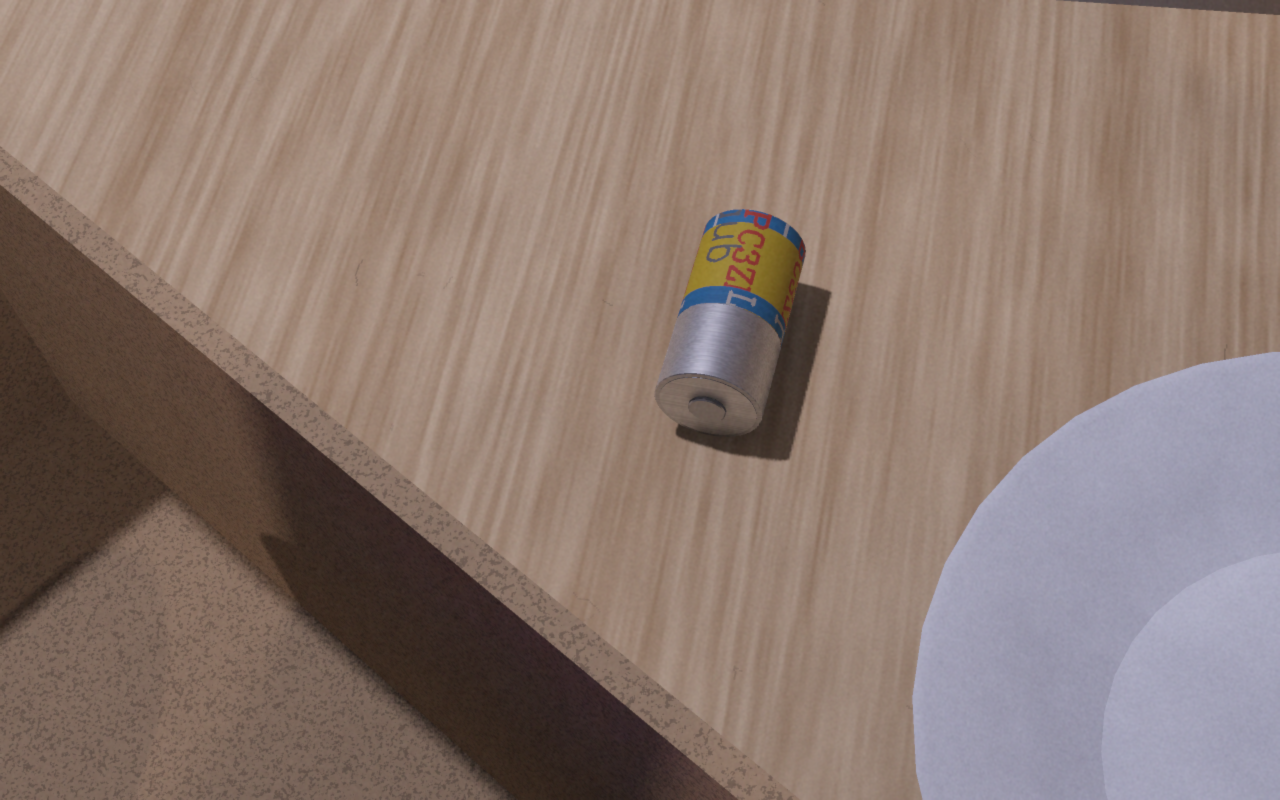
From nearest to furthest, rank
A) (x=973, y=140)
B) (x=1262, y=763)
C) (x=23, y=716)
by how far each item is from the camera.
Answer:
(x=1262, y=763) → (x=23, y=716) → (x=973, y=140)

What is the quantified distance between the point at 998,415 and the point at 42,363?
23.1cm

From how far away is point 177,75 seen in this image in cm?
52.1

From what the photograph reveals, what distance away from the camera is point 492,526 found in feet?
1.405

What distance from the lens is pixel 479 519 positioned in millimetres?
430

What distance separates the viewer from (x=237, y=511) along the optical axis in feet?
1.289

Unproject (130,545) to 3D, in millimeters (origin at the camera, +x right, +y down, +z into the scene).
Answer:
(-121, 34, 430)

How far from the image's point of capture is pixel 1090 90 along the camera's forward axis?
1.597 feet

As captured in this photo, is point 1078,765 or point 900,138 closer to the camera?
point 1078,765

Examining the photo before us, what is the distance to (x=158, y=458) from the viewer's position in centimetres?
42.0

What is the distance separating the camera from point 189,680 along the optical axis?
40.9cm

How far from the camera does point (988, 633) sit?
1.254 ft

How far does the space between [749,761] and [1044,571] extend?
149 mm

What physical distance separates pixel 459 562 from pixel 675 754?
4.6 centimetres

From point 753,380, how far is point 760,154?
0.294ft

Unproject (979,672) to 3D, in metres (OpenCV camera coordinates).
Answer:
(0.071, 0.057, 0.377)

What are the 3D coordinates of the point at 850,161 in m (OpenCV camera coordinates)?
(0.056, -0.063, 0.481)

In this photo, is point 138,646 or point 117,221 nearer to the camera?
point 138,646

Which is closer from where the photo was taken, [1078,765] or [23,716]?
[1078,765]

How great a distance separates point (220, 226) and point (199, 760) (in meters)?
0.155

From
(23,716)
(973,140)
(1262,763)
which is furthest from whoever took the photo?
(973,140)

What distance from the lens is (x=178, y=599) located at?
0.421m

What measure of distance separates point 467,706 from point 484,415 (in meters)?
0.106
